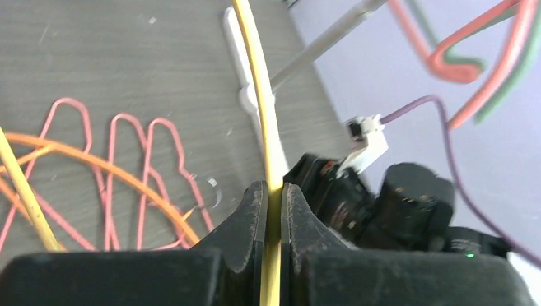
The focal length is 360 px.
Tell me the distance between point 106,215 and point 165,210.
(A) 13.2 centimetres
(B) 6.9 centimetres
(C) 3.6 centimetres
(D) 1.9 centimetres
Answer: B
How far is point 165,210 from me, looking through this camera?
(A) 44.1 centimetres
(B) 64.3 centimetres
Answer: A
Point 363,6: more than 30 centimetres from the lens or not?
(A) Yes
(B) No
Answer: A
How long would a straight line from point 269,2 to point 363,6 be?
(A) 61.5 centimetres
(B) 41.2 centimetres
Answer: B
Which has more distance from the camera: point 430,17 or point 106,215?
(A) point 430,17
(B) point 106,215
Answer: A
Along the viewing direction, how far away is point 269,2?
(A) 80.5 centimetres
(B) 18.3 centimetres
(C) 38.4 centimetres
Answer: A
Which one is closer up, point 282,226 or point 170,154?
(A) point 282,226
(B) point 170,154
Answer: A
